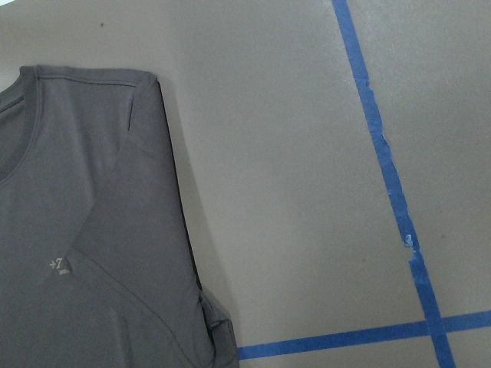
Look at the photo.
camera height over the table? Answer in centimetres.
28
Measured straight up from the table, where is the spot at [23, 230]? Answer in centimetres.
0
